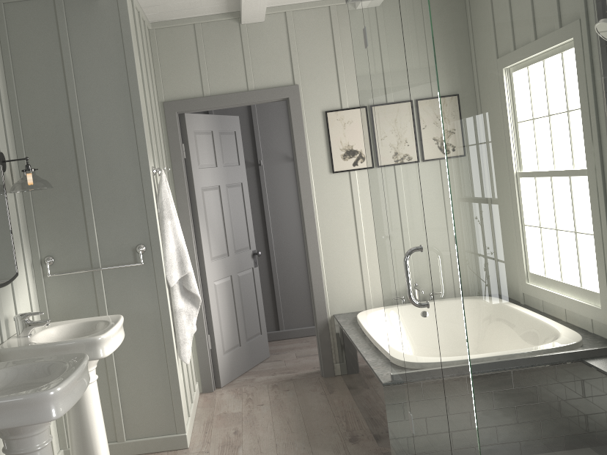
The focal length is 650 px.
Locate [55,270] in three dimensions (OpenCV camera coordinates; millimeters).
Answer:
(-1459, 256, 3700)

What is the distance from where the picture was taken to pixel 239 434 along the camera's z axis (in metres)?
3.99

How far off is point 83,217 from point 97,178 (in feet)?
0.79

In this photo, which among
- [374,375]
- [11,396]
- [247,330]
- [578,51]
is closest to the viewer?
[578,51]

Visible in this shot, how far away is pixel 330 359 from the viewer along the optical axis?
4.92 meters

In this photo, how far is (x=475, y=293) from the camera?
202 centimetres

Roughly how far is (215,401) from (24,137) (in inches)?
89.1

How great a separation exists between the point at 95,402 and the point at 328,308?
212cm

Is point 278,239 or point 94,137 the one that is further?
point 278,239

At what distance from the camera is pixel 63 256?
370 centimetres

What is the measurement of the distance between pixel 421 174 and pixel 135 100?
2.05 m

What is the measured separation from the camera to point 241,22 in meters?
4.66

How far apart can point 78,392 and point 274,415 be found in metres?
2.05

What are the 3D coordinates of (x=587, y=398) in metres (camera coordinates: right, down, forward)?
(0.86, 0.52, 2.08)

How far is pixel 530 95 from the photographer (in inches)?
78.7

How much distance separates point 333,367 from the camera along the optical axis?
4928mm

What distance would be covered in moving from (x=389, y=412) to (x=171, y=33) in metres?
3.06

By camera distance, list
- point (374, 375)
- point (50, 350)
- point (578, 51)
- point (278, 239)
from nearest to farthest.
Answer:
point (578, 51), point (50, 350), point (374, 375), point (278, 239)

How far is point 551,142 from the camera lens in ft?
6.60

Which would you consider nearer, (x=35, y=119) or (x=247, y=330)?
(x=35, y=119)

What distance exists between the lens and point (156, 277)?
3.76 metres

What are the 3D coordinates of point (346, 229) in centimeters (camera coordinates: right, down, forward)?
(32, 2, 489)

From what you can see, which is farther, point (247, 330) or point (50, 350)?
point (247, 330)
